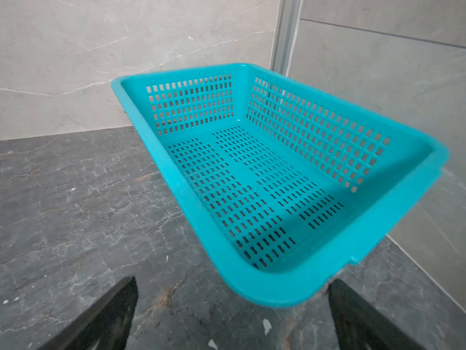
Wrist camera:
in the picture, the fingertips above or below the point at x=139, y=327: above
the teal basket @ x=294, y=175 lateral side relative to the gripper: right
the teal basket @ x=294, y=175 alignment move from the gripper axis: right: 4 in / down: 2 in
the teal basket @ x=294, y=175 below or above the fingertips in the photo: above
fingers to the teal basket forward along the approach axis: 8 in
